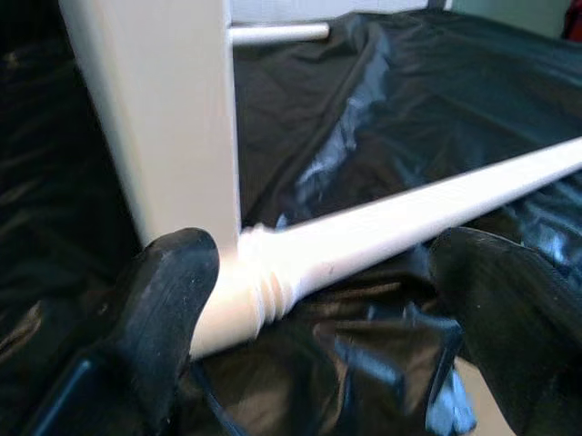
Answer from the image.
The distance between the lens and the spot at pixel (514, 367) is 7.0 cm.
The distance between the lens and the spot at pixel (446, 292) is 9.5 cm.
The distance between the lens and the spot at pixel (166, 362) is 7.1 cm.
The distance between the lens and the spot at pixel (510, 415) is 7.1 cm.
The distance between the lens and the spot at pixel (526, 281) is 6.8 cm.
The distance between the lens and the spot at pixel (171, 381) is 7.4 cm.
